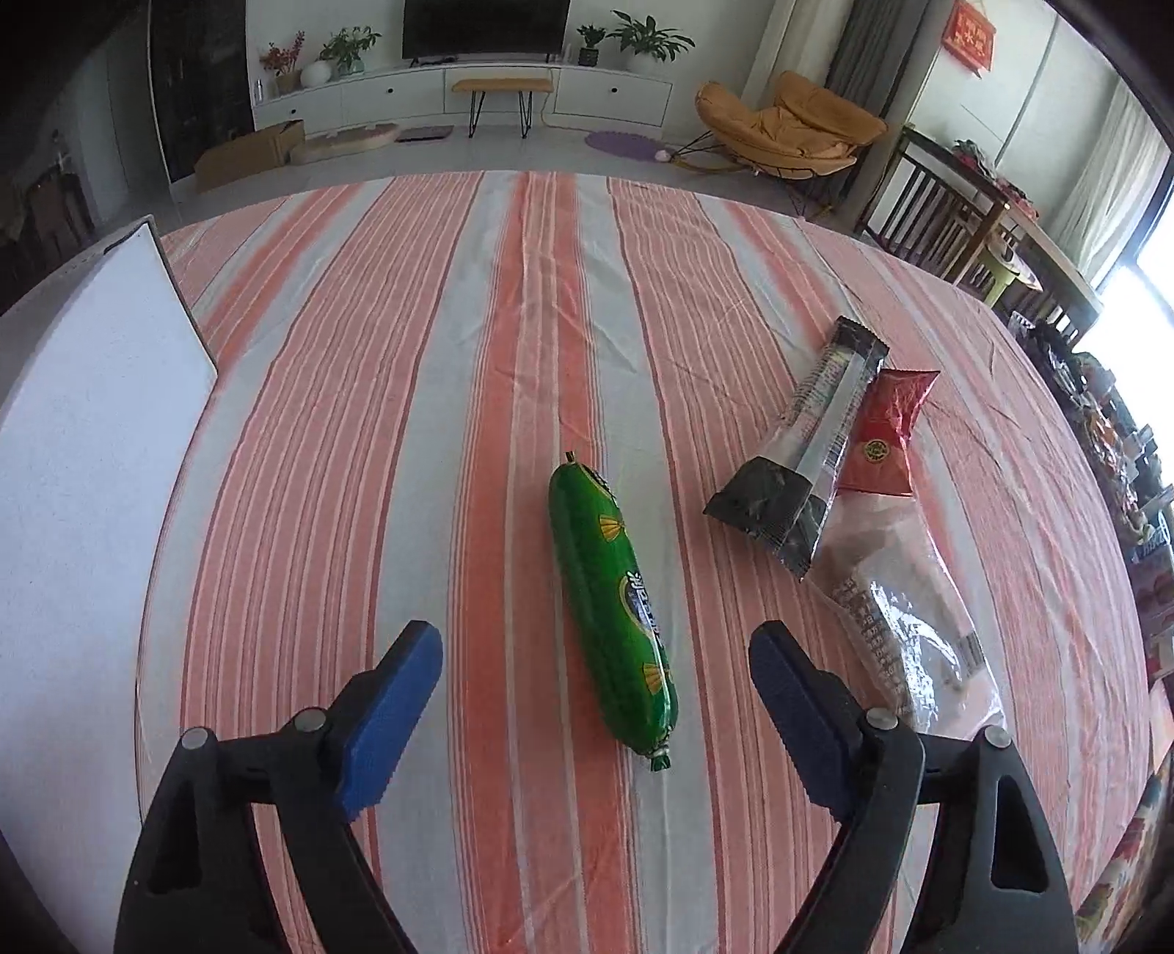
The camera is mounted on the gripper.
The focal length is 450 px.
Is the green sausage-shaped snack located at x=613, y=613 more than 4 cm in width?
no

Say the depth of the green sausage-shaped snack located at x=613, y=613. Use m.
Maybe 0.126 m.

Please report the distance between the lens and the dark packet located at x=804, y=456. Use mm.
167 mm from the camera.

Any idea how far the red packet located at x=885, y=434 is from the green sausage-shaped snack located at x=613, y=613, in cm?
I get 15.3 cm.

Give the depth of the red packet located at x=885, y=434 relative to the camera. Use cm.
Maybe 17.7 cm.

